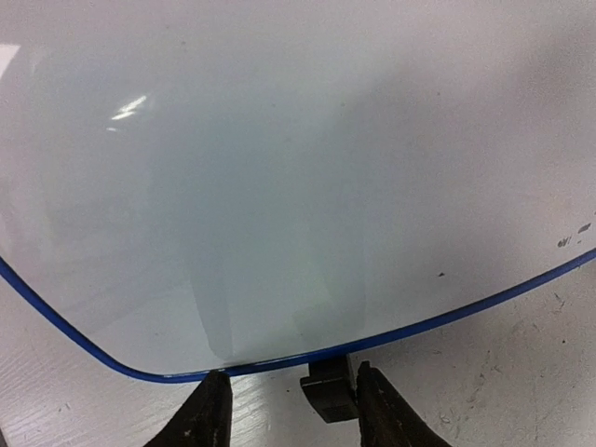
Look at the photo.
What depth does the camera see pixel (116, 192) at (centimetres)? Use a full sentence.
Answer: The photo places pixel (116, 192) at a depth of 15.4cm.
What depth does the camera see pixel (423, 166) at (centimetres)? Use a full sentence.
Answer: The photo places pixel (423, 166) at a depth of 13.2cm.
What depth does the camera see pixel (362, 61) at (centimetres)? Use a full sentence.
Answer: The photo places pixel (362, 61) at a depth of 15.3cm.
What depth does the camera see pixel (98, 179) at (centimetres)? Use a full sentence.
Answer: The photo places pixel (98, 179) at a depth of 15.9cm.
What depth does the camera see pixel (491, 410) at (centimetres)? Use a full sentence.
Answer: The photo places pixel (491, 410) at a depth of 9.8cm.
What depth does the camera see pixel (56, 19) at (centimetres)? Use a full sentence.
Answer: The photo places pixel (56, 19) at a depth of 24.8cm.
